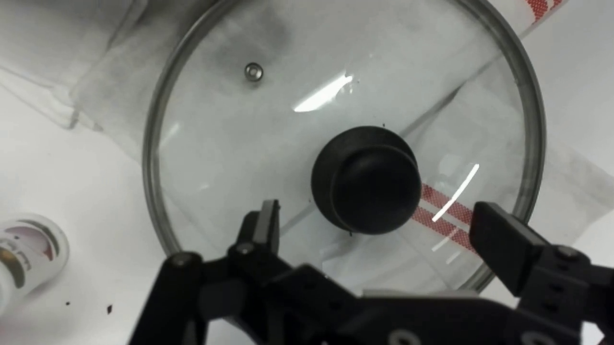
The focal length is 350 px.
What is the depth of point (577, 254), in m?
0.113
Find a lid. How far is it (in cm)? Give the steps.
Position in the image: (348, 108)
Edge pixels: (144, 146), (544, 146)
Size in pixels = 544 - 144 = 400 px
Actual size ~ 25.8 cm
Distance from the camera = focal length * actual size / size in pixels = 350 * 25.8 / 400 = 22.6 cm
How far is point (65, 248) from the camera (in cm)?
22.6
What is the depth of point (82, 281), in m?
0.234
